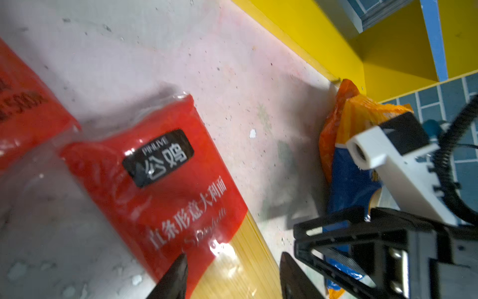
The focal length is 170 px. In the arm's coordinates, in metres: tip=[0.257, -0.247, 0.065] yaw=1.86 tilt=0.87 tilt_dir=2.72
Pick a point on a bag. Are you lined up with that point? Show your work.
Bag: at (181, 197)
Where the gripper would land, going straight down: (208, 248)
Gap right in the image ≈ -0.020 m
Gap up in the image ≈ 0.032 m
Image right, in the arm's axes = (cos(yaw), sin(yaw)) = (cos(1.86), sin(1.86)) = (-0.285, 0.958)
Image up, in the arm's axes = (-sin(yaw), cos(yaw)) = (-0.958, -0.285)
Move = gap right · image right + gap up · image up = -0.020 · (-0.285, 0.958) + 0.032 · (-0.958, -0.285) = (-0.025, -0.028) m
Goal = tip + move = (0.257, -0.247) + (-0.025, -0.028) = (0.232, -0.275) m
Length of the move = √((-0.025)² + (-0.028)²) = 0.038 m
Lined up (within 0.02 m)? 0.038 ≥ 0.02, so no
